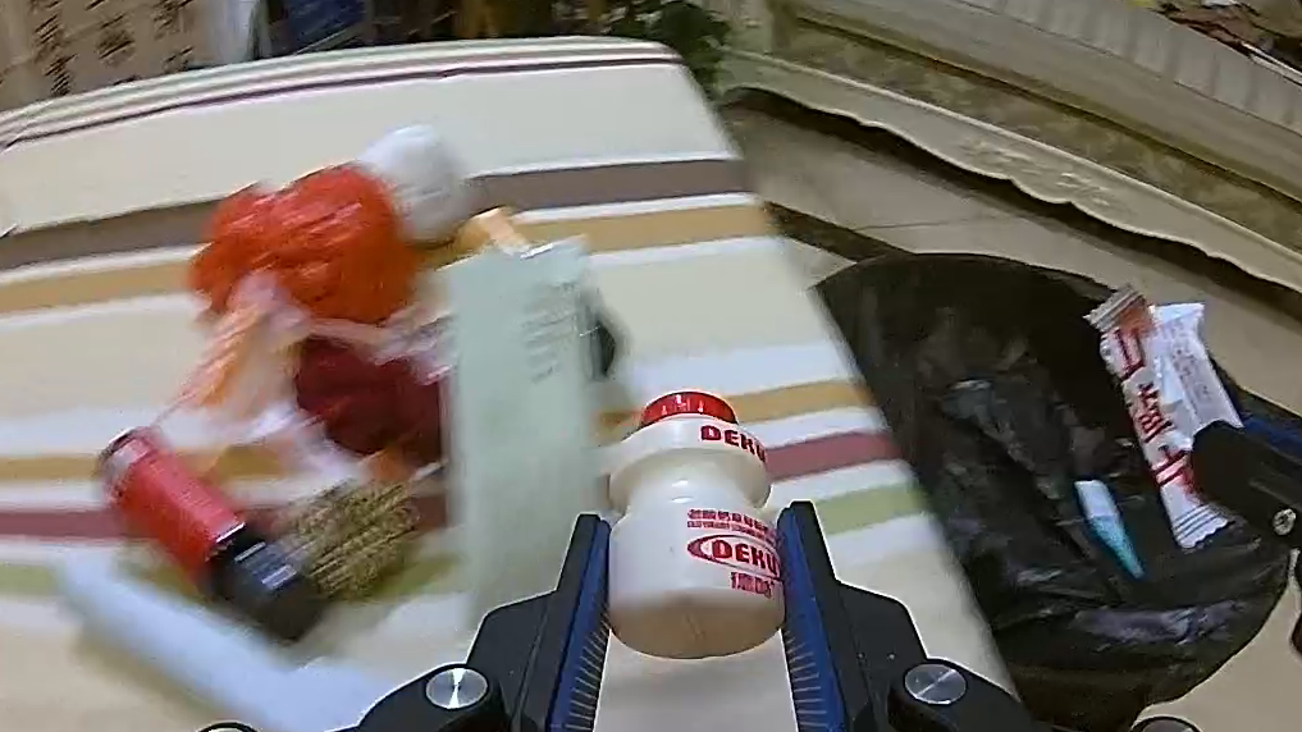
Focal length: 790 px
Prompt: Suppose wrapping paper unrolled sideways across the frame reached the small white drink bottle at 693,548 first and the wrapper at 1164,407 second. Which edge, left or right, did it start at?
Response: left

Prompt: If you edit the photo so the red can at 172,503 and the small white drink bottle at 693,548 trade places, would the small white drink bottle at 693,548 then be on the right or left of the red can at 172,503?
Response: left

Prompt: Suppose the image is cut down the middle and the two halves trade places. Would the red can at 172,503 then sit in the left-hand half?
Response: no

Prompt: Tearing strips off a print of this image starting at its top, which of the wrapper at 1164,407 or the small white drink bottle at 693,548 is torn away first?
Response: the wrapper

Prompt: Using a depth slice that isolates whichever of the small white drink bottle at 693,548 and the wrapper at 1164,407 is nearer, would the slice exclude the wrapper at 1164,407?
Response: yes

